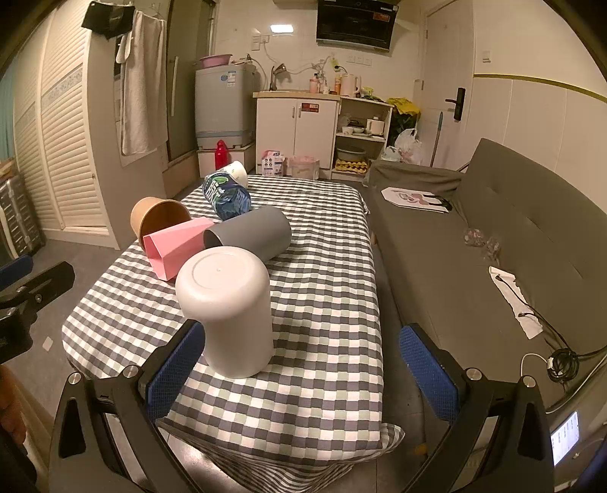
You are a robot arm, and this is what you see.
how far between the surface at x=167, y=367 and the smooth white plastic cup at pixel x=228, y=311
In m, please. 0.069m
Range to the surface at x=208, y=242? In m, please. 0.288m
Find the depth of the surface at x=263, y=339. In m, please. 0.172m
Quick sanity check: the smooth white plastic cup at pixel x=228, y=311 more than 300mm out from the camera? no
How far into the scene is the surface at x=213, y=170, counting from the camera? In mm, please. 2006mm
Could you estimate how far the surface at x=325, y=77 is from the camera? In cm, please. 184.3cm
